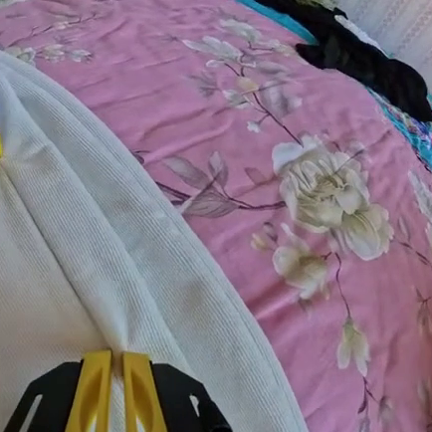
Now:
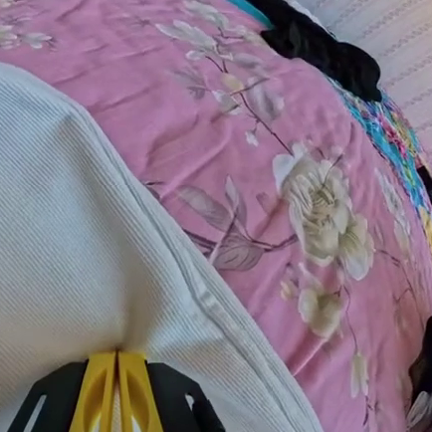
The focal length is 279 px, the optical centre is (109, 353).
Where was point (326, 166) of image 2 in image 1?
[343, 158]
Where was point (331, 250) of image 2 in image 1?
[328, 222]
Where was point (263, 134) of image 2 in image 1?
[269, 125]
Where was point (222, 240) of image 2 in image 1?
[197, 195]
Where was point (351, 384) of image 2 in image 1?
[339, 352]
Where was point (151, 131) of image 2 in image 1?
[152, 118]
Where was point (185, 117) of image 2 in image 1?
[189, 110]
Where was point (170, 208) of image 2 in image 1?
[151, 169]
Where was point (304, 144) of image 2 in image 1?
[317, 137]
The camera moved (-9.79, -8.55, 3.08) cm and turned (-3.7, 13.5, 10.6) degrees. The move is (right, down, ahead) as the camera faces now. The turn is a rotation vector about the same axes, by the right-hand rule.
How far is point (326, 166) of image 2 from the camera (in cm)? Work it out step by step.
Same point in image 1: (343, 158)
Lens distortion: too large to triangulate
Depth ≈ 27.4 cm
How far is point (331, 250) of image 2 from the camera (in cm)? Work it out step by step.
Same point in image 1: (328, 222)
Lens distortion: too large to triangulate
Depth ≈ 24.8 cm
